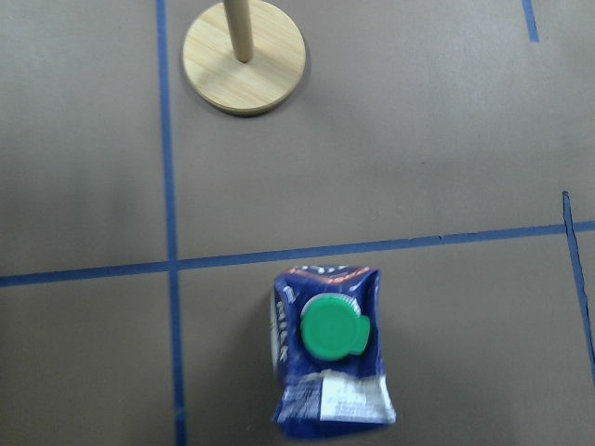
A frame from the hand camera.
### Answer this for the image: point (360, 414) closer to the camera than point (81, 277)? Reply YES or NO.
YES

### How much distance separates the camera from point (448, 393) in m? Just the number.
0.414

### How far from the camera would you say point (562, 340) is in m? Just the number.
0.426

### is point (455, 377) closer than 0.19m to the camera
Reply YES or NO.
NO

